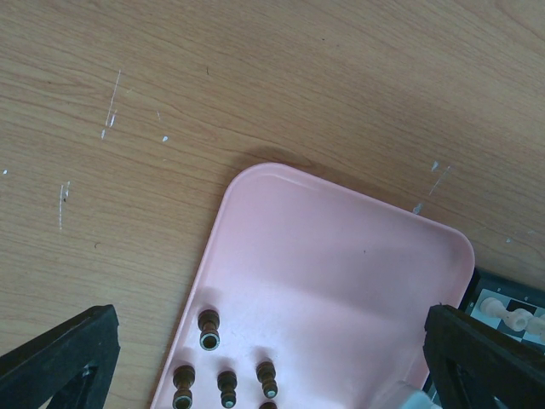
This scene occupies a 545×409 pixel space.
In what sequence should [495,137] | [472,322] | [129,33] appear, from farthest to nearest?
[495,137] > [129,33] > [472,322]

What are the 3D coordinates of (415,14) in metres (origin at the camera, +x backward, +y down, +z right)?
(-0.247, -0.143, 0.110)

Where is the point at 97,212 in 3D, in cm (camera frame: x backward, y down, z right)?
(-22.9, 0.4, -11.9)

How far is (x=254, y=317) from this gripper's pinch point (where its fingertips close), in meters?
0.176

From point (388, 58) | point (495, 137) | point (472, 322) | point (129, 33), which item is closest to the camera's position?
point (472, 322)

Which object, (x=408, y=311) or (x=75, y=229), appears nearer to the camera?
(x=75, y=229)

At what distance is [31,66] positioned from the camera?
0.679ft

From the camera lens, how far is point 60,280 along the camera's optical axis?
232 millimetres

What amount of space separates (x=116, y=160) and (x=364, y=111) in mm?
184

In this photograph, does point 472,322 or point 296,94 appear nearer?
point 472,322

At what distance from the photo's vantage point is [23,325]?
23.3 centimetres

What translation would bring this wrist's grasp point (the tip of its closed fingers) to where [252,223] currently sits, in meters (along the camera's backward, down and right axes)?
(-0.153, -0.021, -0.013)

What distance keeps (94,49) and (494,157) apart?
12.51 inches

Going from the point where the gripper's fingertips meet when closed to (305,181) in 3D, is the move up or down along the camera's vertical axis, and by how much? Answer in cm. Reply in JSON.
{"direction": "up", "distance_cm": 5.2}

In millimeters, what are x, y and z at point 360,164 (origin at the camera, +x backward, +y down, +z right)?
(-260, -32, 71)

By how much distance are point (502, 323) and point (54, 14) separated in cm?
41.8

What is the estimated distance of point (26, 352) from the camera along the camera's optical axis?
6.5 centimetres

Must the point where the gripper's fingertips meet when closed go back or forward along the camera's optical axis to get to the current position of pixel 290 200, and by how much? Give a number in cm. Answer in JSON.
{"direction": "forward", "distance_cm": 15.4}

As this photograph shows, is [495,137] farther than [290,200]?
Yes

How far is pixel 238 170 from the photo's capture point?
24.3cm

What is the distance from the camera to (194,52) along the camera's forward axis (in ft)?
0.733

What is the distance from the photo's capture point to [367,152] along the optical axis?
259 millimetres

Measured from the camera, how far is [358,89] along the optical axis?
9.80 inches

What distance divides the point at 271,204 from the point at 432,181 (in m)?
0.137

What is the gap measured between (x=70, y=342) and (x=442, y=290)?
0.298 m

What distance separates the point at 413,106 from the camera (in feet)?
0.851
